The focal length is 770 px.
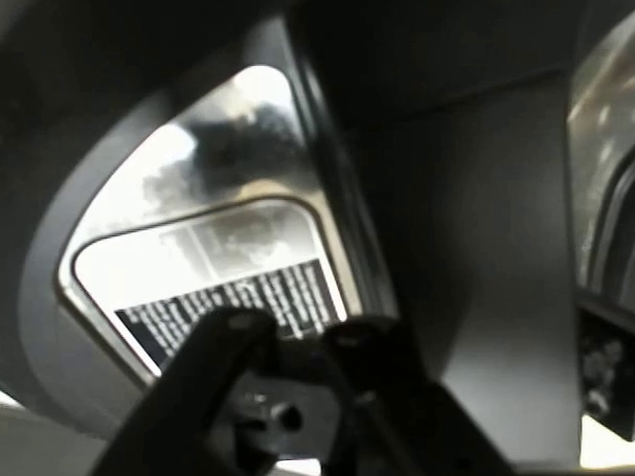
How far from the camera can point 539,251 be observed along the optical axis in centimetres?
12.2

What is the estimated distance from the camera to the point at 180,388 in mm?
108

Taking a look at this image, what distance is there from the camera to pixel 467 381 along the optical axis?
104mm

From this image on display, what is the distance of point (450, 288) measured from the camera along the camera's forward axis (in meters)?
0.123

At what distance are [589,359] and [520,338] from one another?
1.5 centimetres

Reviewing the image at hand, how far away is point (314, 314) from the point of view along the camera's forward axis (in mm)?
153

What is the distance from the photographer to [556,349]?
0.130 m

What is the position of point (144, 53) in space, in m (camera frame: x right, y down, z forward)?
(-0.025, -0.027, 0.112)

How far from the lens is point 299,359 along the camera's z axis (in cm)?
11.8

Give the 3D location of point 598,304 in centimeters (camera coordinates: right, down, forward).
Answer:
(5.0, 1.2, 13.4)

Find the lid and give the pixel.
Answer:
(423, 48)

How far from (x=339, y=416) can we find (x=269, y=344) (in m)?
0.017

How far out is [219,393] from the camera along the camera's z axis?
0.107 m
